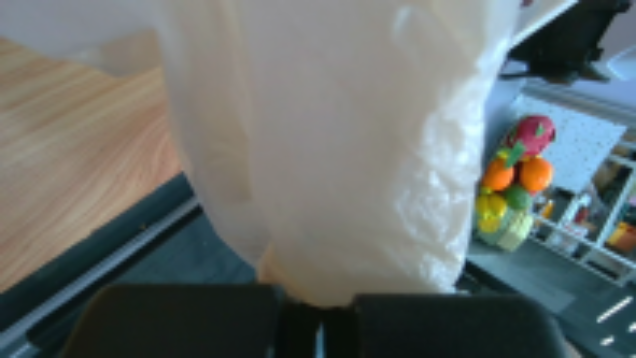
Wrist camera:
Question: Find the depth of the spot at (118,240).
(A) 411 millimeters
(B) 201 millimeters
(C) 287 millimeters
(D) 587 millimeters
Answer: B

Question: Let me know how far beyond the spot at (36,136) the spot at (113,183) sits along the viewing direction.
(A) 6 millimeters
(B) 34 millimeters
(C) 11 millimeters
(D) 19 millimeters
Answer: B

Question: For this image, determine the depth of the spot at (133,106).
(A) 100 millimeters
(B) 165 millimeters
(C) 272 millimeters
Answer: B

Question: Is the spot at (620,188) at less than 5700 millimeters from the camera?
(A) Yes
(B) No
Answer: A

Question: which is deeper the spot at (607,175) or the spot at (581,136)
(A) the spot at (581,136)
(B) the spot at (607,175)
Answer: B

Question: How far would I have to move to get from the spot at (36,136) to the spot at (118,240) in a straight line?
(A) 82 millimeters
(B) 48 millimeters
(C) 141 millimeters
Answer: A

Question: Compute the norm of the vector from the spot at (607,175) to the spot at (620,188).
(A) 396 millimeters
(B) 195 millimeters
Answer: B

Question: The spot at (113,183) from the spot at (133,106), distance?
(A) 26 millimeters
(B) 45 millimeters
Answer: B

